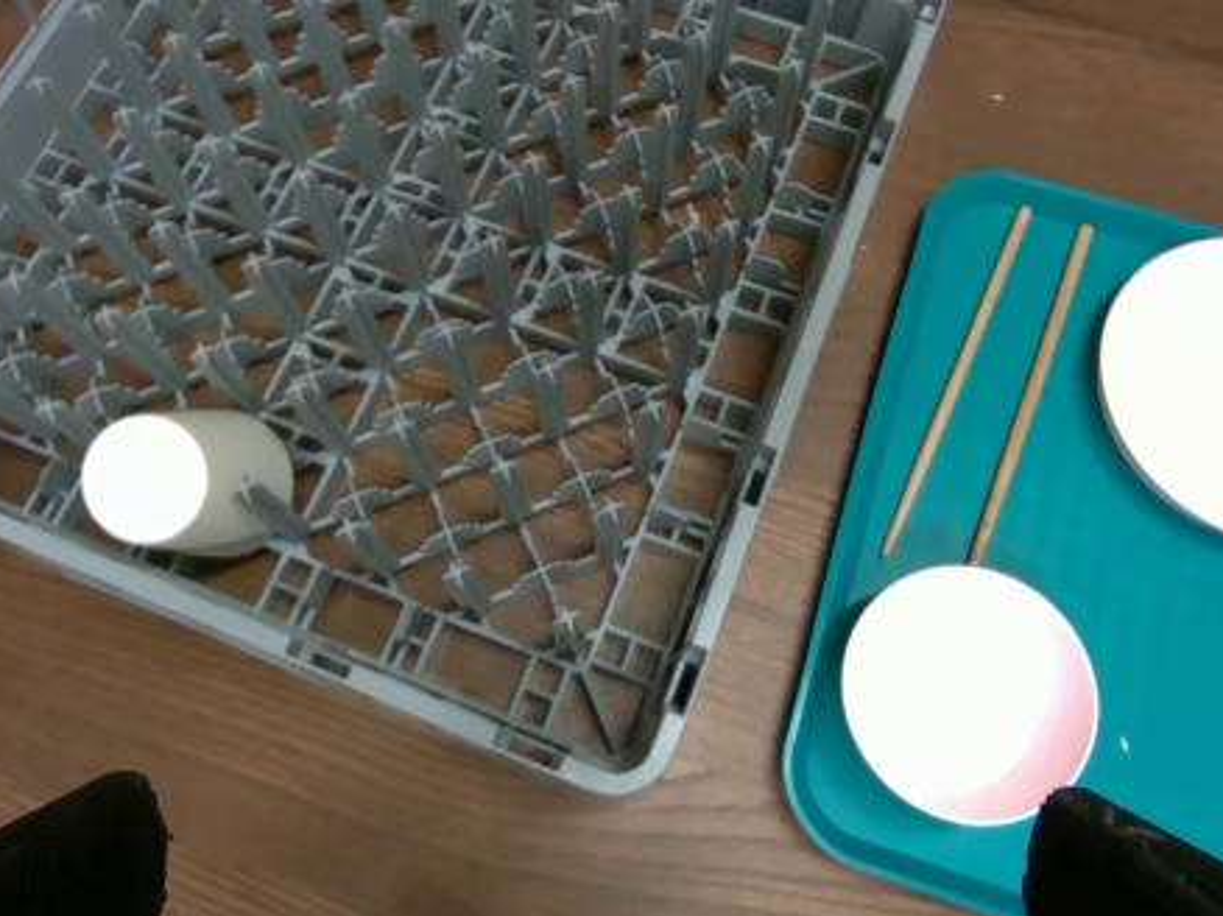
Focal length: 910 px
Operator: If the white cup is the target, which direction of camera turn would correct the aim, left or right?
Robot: Left.
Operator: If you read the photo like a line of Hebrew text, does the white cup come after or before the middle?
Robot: After.
